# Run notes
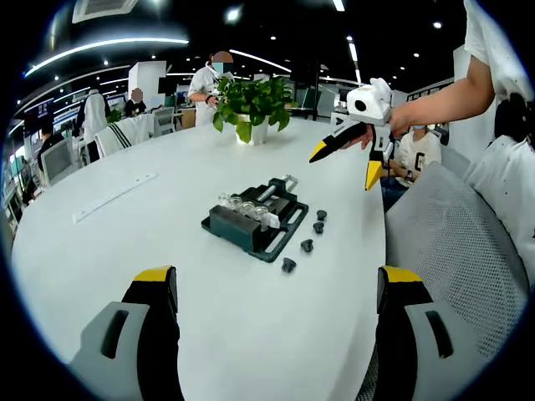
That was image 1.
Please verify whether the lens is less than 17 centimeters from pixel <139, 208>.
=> no
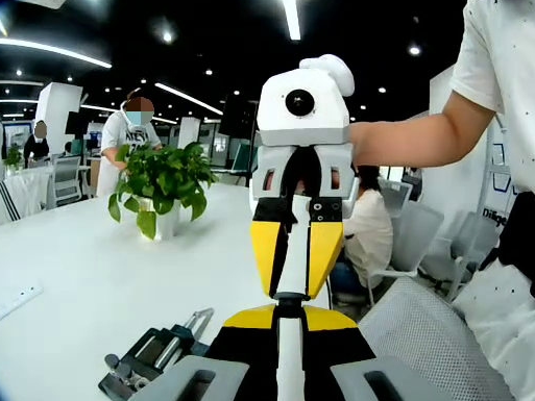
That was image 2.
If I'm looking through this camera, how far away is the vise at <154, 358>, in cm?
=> 19.8
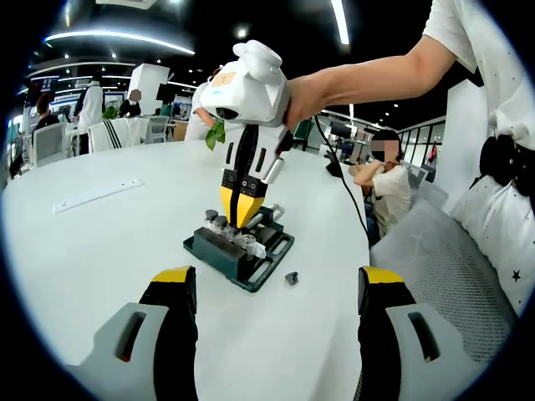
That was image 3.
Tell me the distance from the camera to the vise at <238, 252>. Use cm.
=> 20.8
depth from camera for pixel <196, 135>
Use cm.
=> 141.0
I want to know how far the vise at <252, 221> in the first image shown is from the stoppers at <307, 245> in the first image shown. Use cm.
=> 8.5
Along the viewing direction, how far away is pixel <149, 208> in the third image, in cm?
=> 31.1
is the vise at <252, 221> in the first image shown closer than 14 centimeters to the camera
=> no
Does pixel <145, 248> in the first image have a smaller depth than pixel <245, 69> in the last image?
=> no
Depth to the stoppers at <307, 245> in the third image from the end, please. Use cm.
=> 24.2
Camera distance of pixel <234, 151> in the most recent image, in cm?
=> 20.6
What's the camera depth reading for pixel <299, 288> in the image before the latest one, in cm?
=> 47.2
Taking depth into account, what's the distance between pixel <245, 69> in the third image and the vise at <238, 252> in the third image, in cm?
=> 19.8
